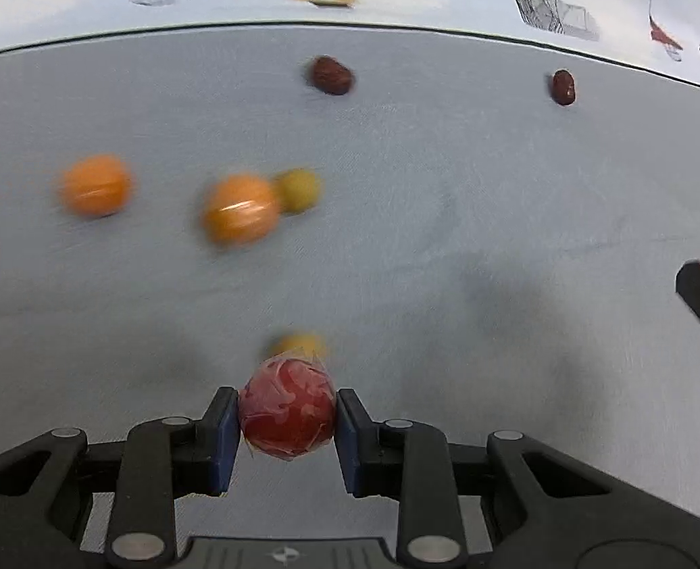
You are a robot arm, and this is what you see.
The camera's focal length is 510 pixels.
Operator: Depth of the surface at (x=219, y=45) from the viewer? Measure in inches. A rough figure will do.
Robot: 13 inches.
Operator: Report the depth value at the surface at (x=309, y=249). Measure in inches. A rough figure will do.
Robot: 11 inches.
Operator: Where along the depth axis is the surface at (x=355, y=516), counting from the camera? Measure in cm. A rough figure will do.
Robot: 23 centimetres.
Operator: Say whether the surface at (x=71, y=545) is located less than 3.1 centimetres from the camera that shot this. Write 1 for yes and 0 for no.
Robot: 0
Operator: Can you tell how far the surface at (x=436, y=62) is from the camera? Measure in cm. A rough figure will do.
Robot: 37 centimetres.
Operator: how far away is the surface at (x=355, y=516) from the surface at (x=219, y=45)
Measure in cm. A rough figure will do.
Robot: 31 centimetres.
